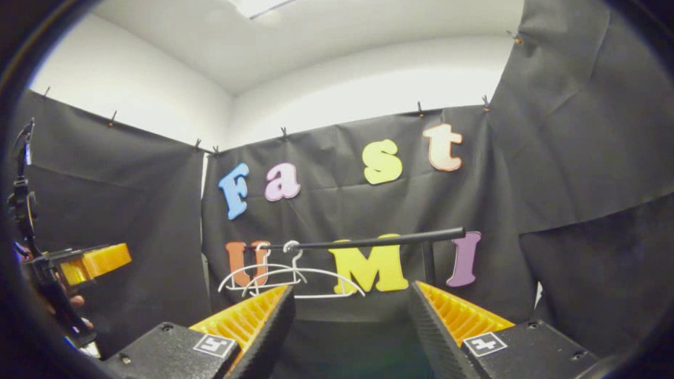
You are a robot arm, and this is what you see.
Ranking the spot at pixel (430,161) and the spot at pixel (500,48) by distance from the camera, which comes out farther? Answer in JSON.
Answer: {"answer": "spot at pixel (500,48)"}
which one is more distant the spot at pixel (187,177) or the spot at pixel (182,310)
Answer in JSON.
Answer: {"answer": "spot at pixel (187,177)"}
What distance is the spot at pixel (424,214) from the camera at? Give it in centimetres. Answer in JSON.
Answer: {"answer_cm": 69.3}
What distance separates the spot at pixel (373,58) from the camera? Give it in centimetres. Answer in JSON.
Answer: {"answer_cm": 117.7}
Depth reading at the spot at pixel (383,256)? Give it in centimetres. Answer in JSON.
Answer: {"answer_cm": 71.9}
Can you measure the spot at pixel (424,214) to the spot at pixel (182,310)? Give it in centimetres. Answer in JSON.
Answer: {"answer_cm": 110.1}
